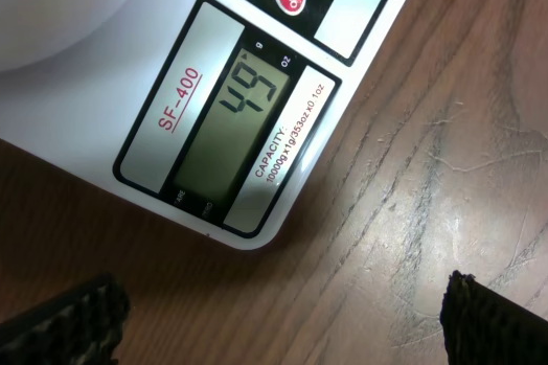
Input: Depth to the display at (245, 103), please.
Output: about 12.1 cm
Input: What's the display at (245, 103)'s width?
Output: about 2.0 cm
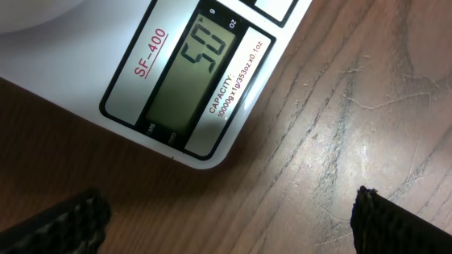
Input: Depth to the scale, please.
Output: about 11.7 cm
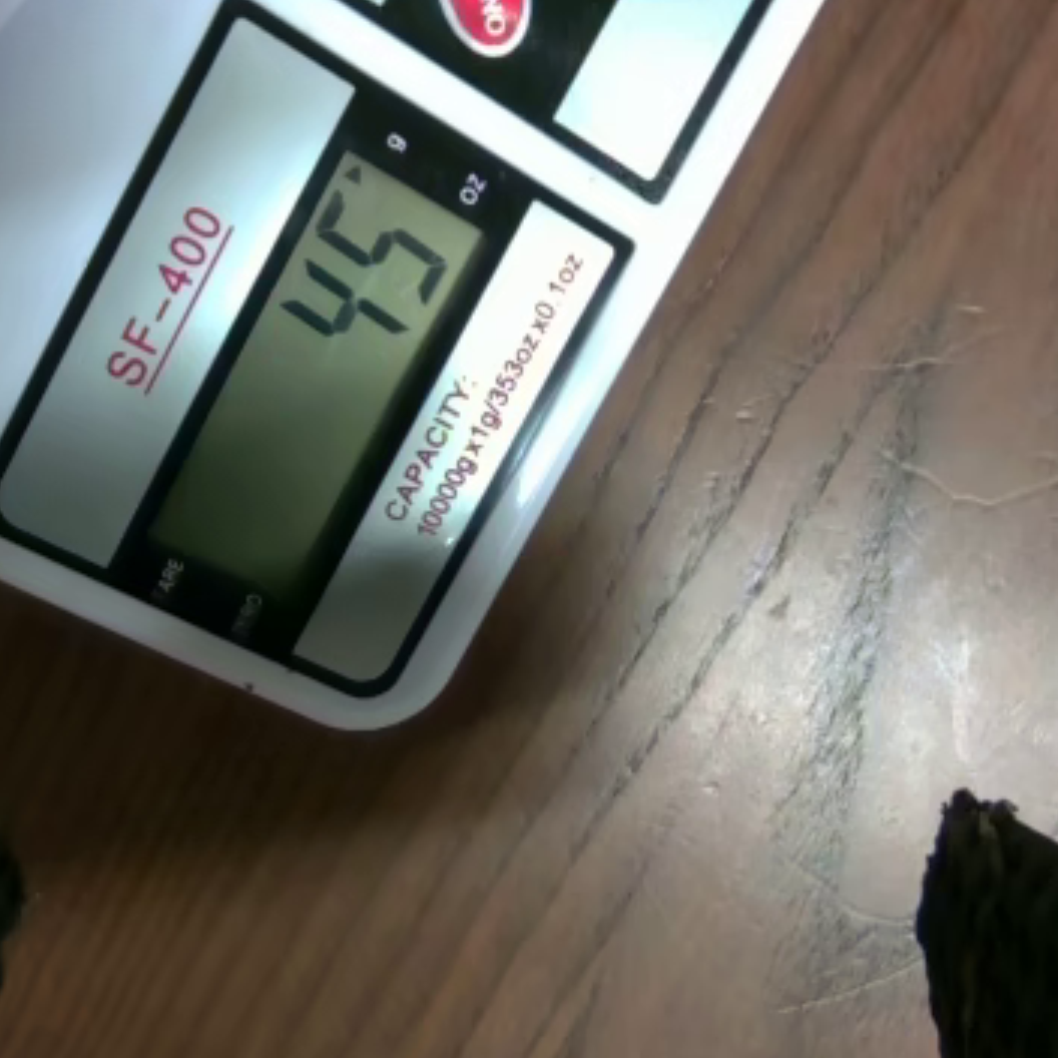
Input: Depth to the scale, please.
Output: about 11.6 cm
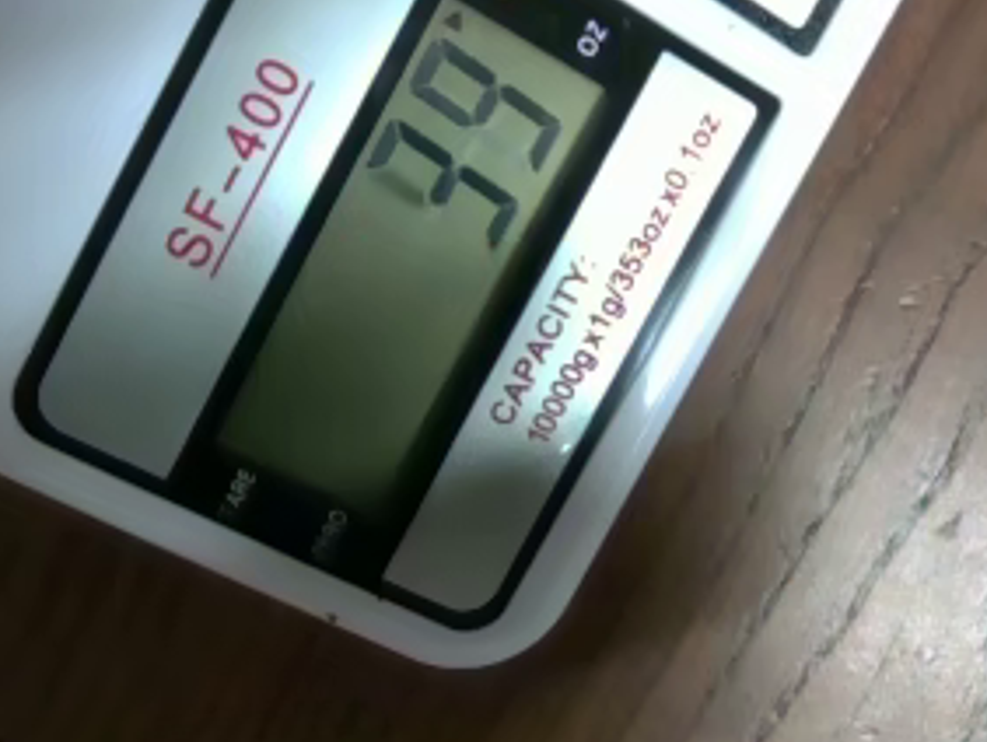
Input: Depth to the scale, please.
Output: about 11.6 cm
